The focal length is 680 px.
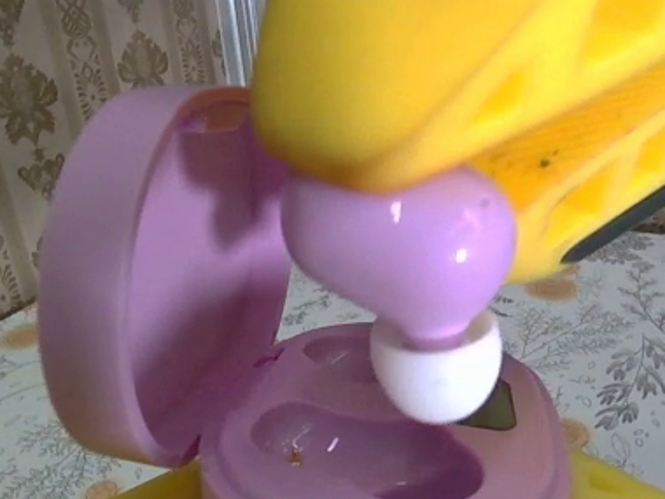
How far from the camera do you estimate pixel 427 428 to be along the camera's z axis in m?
0.072

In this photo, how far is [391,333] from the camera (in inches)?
2.36

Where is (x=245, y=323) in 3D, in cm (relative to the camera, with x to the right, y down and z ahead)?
(-1.3, 1.1, 10.2)

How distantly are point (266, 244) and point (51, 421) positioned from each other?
38.5cm

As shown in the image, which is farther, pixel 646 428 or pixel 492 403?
pixel 646 428

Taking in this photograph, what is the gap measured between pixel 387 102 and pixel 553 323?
0.467 m

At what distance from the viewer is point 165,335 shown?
0.083 metres

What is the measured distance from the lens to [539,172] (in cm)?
6.5

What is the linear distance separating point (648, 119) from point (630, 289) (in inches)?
18.85

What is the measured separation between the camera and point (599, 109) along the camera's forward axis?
67 mm

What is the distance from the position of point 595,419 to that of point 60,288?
38.6 centimetres

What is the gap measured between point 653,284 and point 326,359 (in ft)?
1.632

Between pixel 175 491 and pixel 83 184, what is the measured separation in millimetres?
38

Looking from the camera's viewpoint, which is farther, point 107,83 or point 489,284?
point 107,83

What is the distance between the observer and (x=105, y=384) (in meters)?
0.060

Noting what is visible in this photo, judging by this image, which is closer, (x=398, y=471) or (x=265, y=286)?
(x=398, y=471)

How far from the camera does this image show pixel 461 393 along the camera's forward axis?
6.0cm

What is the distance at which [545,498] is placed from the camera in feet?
0.205

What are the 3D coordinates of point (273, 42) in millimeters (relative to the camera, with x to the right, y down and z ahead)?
(-5, -16, 54)

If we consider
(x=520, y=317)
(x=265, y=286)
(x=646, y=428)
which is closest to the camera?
(x=265, y=286)

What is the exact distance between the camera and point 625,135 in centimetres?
6.7

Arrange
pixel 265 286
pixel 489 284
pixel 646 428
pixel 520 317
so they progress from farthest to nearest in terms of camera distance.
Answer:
pixel 520 317 → pixel 646 428 → pixel 265 286 → pixel 489 284

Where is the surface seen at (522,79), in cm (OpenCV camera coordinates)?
(1.4, -1.3, 5.0)
